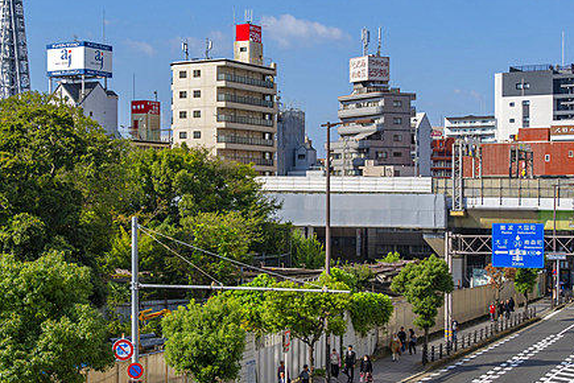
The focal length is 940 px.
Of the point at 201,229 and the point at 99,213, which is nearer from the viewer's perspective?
the point at 99,213

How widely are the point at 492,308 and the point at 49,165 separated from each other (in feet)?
118

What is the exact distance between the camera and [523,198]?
259 feet

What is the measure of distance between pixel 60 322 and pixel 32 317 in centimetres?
72

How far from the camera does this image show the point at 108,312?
3941 centimetres

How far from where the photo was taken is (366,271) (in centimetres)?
6908

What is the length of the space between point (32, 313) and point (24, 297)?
1.32ft

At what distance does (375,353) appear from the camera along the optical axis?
171 ft

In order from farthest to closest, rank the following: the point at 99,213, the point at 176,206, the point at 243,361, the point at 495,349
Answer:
the point at 176,206 → the point at 495,349 → the point at 99,213 → the point at 243,361

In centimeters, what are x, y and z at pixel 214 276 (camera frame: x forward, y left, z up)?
(5966, 463, -540)

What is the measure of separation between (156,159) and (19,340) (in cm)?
5216

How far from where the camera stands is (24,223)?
3828cm

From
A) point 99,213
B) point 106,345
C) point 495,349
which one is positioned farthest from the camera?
point 495,349

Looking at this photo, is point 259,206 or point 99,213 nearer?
point 99,213

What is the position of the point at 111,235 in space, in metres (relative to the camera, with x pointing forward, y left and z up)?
(45.94, 8.62, -2.17)

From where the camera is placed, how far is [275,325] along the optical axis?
3394 centimetres

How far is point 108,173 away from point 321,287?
15033 millimetres

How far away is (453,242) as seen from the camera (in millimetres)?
73989

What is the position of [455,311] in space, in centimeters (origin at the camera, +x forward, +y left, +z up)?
(6601, -1173, -832)

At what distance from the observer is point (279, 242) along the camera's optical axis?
7789 centimetres

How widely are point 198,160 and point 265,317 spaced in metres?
42.2

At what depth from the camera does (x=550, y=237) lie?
71636 millimetres
